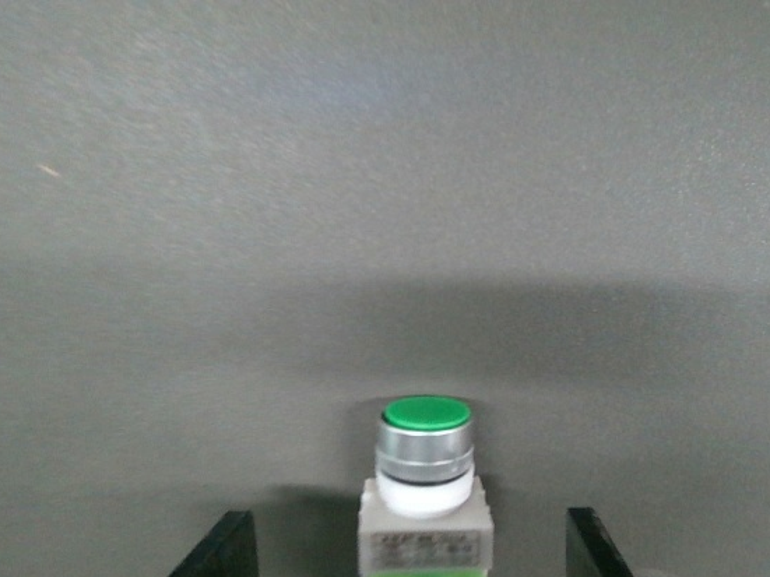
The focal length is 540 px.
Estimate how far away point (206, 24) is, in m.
0.14
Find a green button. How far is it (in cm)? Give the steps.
Position in the image: (417, 412)
Edge pixels: (383, 413), (470, 413)
Size in the image = 470 - 383 = 87 px
Real size ≈ 2.5 cm
Distance = focal length * real size / size in the image = 540 * 2.5 / 87 = 15.5 cm
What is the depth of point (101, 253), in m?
0.15
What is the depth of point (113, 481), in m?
0.17
